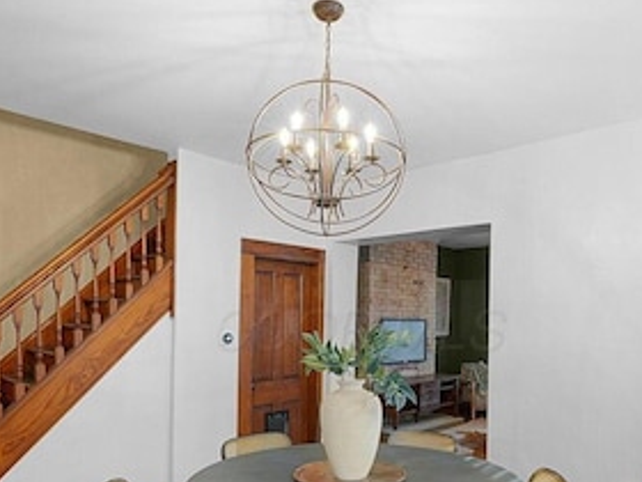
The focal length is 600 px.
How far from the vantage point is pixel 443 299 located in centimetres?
908

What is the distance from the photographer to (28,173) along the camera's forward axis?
484 centimetres

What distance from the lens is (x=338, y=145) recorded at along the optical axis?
2481 millimetres

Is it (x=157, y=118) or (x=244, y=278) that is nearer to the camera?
(x=157, y=118)

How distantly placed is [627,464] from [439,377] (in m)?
4.73

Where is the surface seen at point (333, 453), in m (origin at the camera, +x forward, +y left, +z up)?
(2.20, -0.05, -0.82)

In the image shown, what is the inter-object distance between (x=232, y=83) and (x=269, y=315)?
2.33 m

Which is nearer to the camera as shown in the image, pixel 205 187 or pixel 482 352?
pixel 205 187

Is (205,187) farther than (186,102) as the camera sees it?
Yes

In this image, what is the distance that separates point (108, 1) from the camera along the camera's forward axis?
2644 millimetres

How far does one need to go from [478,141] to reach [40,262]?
11.3 ft

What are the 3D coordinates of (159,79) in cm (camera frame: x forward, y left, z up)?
(344, 84, 83)

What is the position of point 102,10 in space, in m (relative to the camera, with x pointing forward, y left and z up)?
(2.72, 0.89, 0.92)

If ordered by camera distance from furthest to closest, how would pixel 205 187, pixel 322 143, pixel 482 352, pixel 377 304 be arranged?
pixel 482 352 > pixel 377 304 > pixel 205 187 > pixel 322 143

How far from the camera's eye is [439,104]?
3.64 meters

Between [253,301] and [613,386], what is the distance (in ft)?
9.43

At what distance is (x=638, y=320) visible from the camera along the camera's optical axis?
3543 mm

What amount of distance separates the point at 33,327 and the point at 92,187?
1.31m

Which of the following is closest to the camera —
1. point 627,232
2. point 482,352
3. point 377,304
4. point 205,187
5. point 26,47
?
point 26,47

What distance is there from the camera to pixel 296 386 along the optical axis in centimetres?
537

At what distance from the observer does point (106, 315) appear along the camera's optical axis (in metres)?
4.38

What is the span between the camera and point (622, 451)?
11.4 ft

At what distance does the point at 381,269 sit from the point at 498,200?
2.89 m
